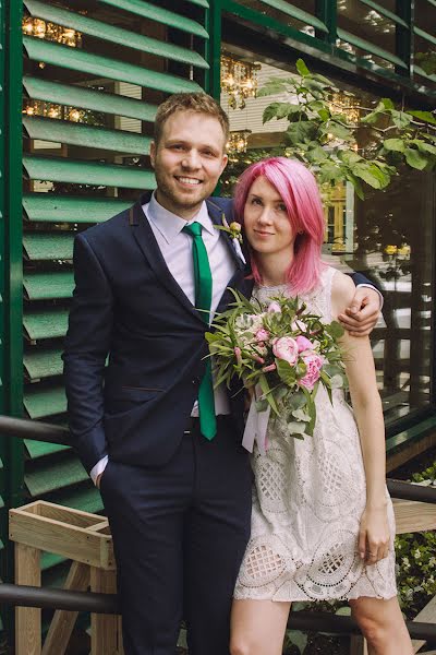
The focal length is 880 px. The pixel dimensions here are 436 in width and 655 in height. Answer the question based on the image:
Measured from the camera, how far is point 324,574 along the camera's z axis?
96.5 inches

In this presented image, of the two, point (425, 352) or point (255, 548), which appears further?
point (425, 352)

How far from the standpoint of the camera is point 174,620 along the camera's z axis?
237 centimetres

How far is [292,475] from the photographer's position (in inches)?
96.8

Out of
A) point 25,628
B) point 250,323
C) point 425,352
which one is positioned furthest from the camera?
point 425,352

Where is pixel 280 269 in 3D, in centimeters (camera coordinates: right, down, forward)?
(18, -17, 254)

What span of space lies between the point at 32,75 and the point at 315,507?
1935 millimetres

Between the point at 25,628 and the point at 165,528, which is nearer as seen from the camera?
the point at 165,528

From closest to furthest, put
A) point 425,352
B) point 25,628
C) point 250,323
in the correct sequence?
point 250,323 → point 25,628 → point 425,352

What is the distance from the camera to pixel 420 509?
297 cm

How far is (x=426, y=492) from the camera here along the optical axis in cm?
246

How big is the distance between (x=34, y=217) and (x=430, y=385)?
16.7 feet

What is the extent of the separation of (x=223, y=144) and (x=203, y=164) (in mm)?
144

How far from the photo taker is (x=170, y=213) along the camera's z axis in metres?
2.42

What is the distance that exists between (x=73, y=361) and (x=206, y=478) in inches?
18.5

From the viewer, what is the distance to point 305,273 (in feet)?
8.23

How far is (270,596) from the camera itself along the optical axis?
2354 millimetres

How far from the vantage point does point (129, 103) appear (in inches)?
146

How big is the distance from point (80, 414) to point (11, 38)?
60.4 inches

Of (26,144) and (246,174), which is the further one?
(26,144)

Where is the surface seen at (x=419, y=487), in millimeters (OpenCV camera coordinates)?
(566, 450, 2482)

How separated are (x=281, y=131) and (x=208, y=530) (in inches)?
124

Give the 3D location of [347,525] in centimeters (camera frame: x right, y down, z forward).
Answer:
(36, 55, 245)
